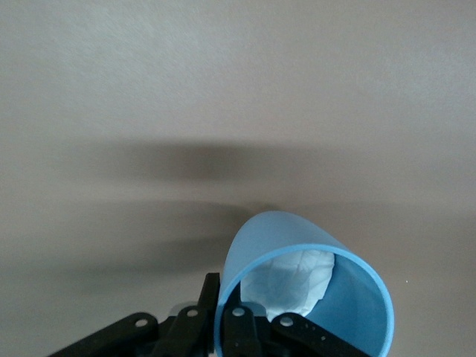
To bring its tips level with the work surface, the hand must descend 83 millimetres.
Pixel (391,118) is 0 millimetres above the work surface.
